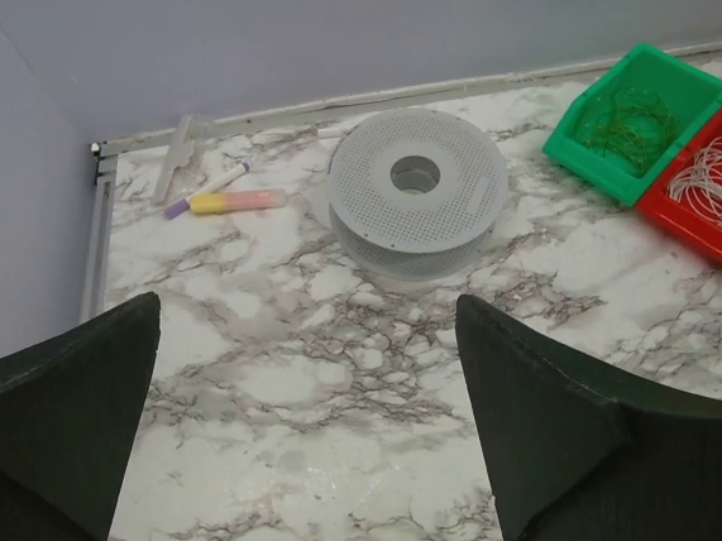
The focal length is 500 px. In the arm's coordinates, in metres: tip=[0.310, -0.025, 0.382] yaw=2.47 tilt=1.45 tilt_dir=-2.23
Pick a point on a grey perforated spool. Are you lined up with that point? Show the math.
Grey perforated spool: at (416, 175)
Spot straight below the gripper: (348, 480)
Gap right in the picture ≈ 0.087 m
Gap up in the picture ≈ 0.312 m
Picture right, in the arm's axes = (cos(yaw), sin(yaw)) = (cos(2.47), sin(2.47)) = (-0.783, 0.622)
Picture up, in the arm's axes = (-sin(yaw), cos(yaw)) = (-0.622, -0.783)
Move = gap right × picture right + gap up × picture up = 0.087 × (-0.783, 0.622) + 0.312 × (-0.622, -0.783) = (-0.262, -0.190) m
New position = tip + move = (0.310, -0.025) + (-0.262, -0.190) = (0.048, -0.215) m
Distance to move = √((-0.262)² + (-0.190)²) = 0.324 m
Lined up (within 0.02 m)? 0.324 ≥ 0.02, so no
